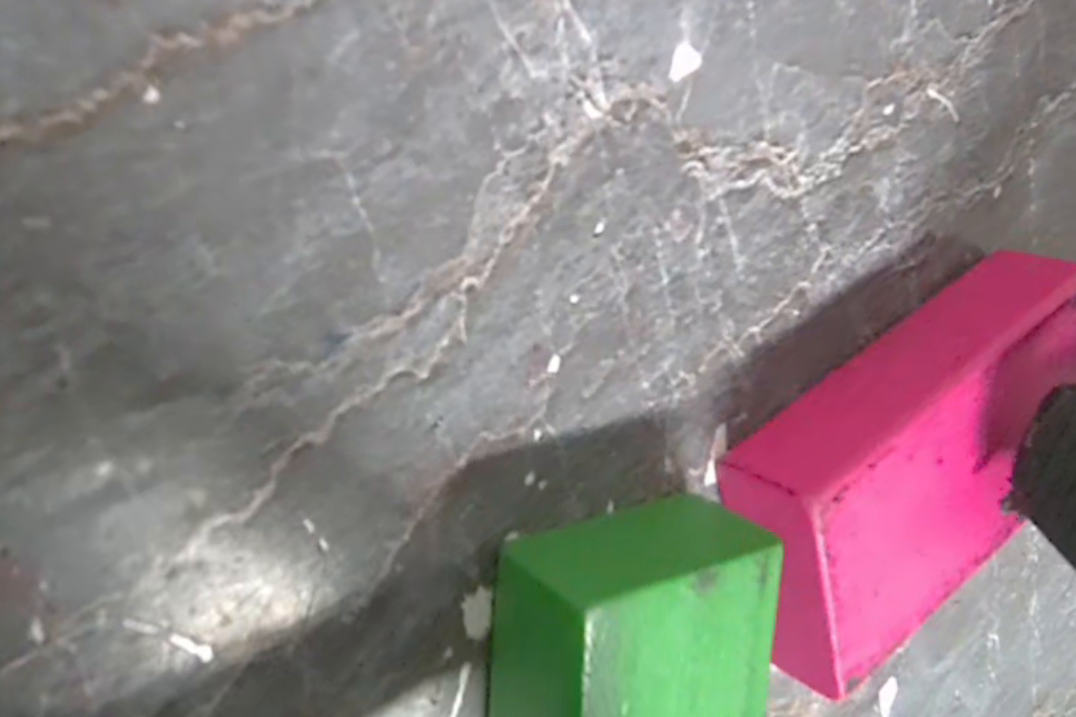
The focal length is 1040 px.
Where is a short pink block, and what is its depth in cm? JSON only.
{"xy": [879, 474], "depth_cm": 11.7}
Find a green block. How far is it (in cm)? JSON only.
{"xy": [632, 602], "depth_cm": 10.0}
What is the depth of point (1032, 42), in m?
0.148
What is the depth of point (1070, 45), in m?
0.154
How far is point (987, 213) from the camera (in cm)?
14.9
